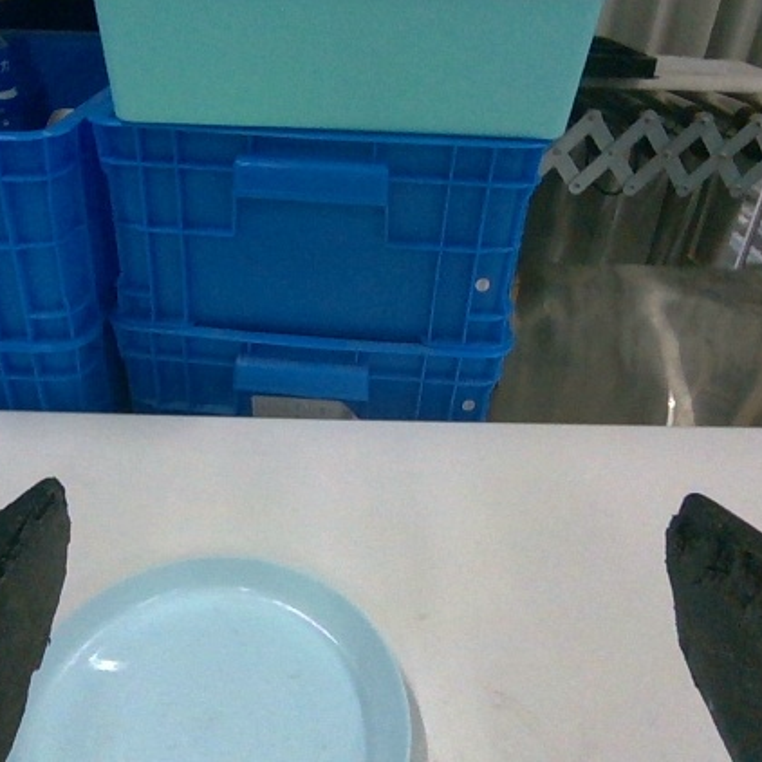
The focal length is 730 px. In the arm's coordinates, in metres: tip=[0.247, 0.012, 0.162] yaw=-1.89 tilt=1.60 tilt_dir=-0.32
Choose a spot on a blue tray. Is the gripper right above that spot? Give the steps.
Blue tray: pixel (217, 674)
Where the gripper would land: below the image
Gap right in the image ≈ -0.048 m
Gap up in the image ≈ 0.156 m
Image right, in the arm's axes = (cos(yaw), sin(yaw)) = (cos(-1.89), sin(-1.89)) = (-0.314, -0.949)
Image up, in the arm's axes = (-sin(yaw), cos(yaw)) = (0.949, -0.314)
Move = gap right × image right + gap up × image up = -0.048 × (-0.314, -0.949) + 0.156 × (0.949, -0.314) = (0.163, -0.003) m
Target = tip + move = (0.247, 0.012) + (0.163, -0.003) = (0.410, 0.009) m
Distance to move = √(0.163² + (-0.003)²) = 0.163 m
Lined up (within 0.02 m)? 0.163 ≥ 0.02, so no
